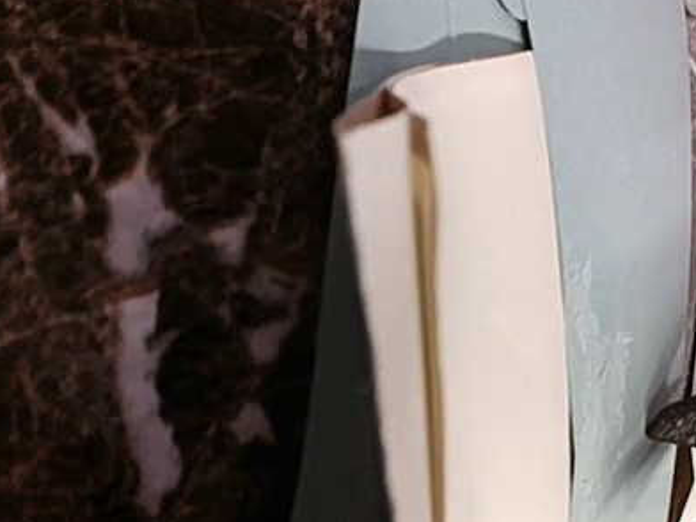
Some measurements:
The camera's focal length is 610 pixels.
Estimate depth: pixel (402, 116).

That's 7.8 cm.

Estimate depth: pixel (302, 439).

That's 7.9 cm.

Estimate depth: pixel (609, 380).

That's 13.7 cm.

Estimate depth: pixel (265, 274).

That's 7.2 cm.

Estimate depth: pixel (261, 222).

That's 7.1 cm.

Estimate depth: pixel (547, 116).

That's 10.3 cm.

